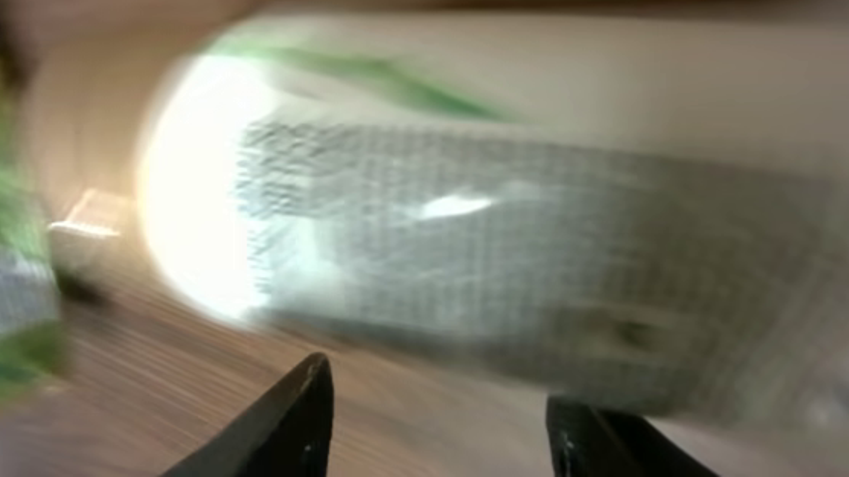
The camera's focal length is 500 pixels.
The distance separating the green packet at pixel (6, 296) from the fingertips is 0.145 m.
